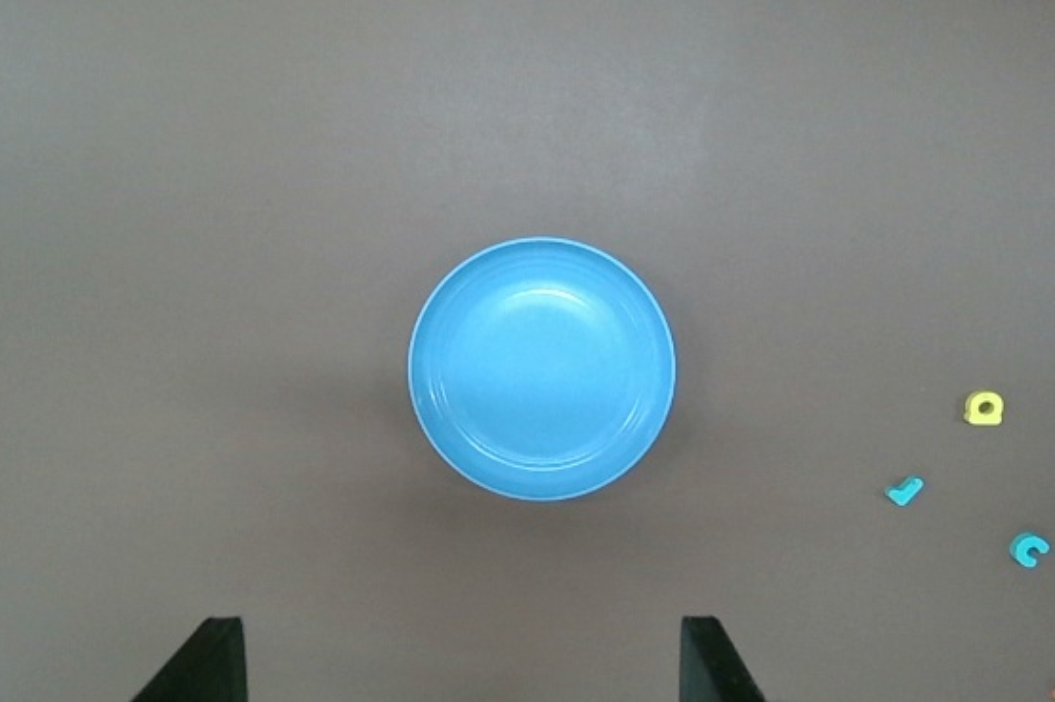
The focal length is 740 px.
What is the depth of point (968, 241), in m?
0.54
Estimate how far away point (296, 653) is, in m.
0.62
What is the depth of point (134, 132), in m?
0.56
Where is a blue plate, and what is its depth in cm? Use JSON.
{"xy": [540, 355], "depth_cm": 56.3}
